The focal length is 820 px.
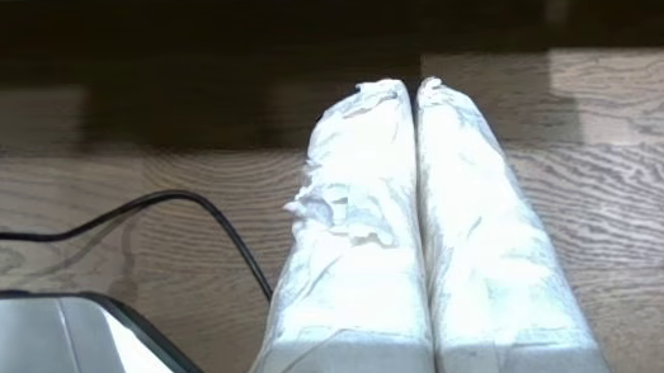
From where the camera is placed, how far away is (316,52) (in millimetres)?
888

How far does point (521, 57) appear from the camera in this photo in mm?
867

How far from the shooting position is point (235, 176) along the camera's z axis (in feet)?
2.844

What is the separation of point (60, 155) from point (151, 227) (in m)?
0.133

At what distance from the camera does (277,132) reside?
87.3 centimetres

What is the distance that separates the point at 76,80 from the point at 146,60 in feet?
0.265

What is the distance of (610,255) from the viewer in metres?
0.814

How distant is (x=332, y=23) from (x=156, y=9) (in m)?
0.199

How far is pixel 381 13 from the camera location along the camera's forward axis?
35.10 inches

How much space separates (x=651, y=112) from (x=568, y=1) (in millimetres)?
148

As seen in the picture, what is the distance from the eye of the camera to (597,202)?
2.716 ft

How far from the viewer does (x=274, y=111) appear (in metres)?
0.879

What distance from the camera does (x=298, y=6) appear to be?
90.1 centimetres

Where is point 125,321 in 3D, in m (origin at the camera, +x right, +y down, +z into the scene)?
(-0.151, 0.098, 0.603)

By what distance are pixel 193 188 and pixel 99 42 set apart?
0.203 metres

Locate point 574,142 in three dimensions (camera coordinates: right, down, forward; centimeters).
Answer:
(25.1, -4.6, 84.3)

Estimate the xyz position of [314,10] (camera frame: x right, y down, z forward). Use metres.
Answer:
(-0.019, -0.195, 0.899)

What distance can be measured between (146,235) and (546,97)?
44.4 centimetres
